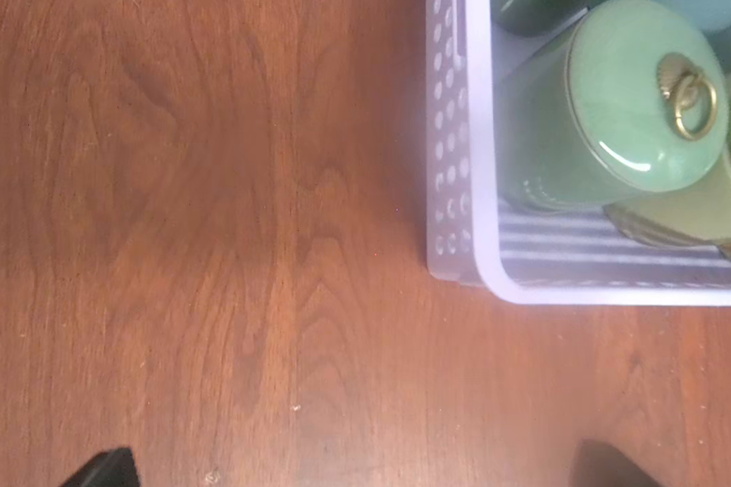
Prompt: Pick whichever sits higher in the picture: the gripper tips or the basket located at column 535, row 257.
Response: the basket located at column 535, row 257

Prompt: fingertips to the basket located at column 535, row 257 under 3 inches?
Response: no

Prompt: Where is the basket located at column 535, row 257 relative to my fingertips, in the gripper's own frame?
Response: right 3.9 inches, then down 2.5 inches, then forward 6.3 inches

